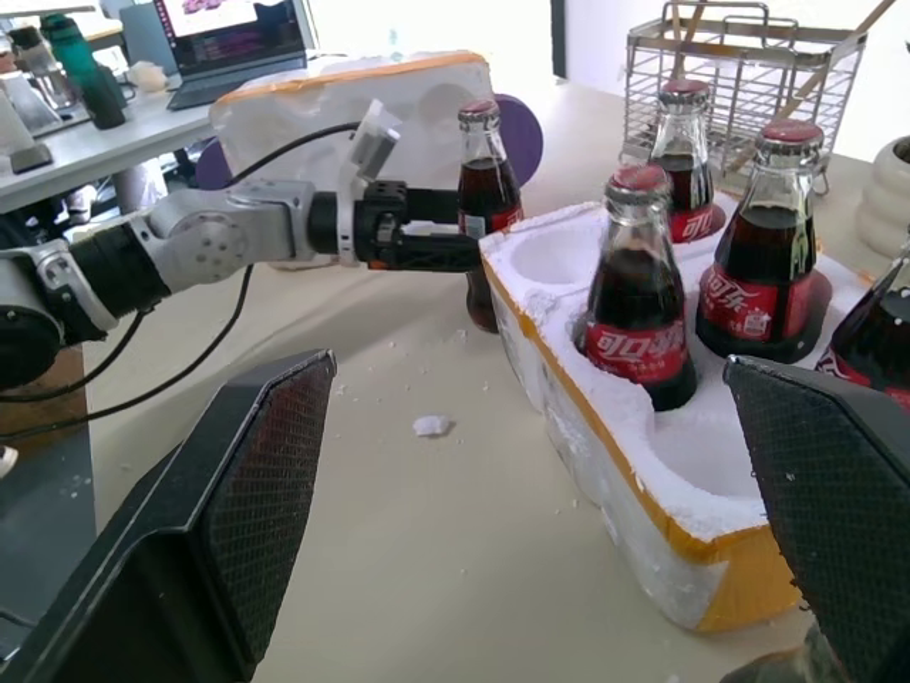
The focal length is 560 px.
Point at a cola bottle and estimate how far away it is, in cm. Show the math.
Location: (636, 298)
Edge pixels: (589, 296), (681, 284)
Size in pixels = sqrt((681 - 589)^2 + (296 - 284)^2) = 93 px
Real size: about 4.3 cm
Distance = focal length * real size / size in pixels = 560 * 4.3 / 93 = 25.9 cm
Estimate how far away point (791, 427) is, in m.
0.08
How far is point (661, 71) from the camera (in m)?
0.60
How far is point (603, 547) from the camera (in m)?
0.31
